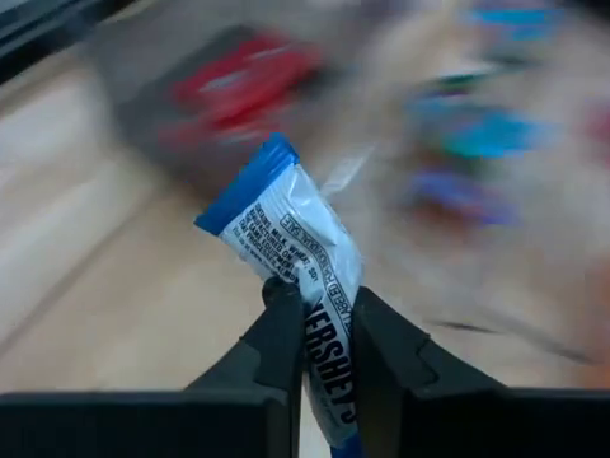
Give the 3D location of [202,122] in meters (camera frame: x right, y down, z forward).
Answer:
(-0.072, -0.074, 0.286)

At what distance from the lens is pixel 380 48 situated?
391mm

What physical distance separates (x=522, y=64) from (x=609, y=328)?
27.7 centimetres

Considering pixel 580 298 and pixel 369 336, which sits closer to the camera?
pixel 369 336

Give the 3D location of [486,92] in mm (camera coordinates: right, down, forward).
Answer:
(170, -129, 397)

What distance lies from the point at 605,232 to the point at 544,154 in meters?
0.081

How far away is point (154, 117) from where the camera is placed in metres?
0.283

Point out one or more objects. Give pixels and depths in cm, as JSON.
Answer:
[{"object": "blue-and-white bar", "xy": [292, 248], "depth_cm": 10.6}]

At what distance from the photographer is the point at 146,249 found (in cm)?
24.2

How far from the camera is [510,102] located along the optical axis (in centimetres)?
39.8

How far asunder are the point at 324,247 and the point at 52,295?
0.605ft

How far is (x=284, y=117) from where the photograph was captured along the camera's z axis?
0.997ft

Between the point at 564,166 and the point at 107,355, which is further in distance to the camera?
the point at 564,166

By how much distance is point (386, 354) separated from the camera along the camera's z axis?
0.071 meters

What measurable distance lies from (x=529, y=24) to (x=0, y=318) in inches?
22.31

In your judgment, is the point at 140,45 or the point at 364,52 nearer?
the point at 140,45

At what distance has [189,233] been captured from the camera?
0.254 m

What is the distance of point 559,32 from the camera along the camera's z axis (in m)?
0.487
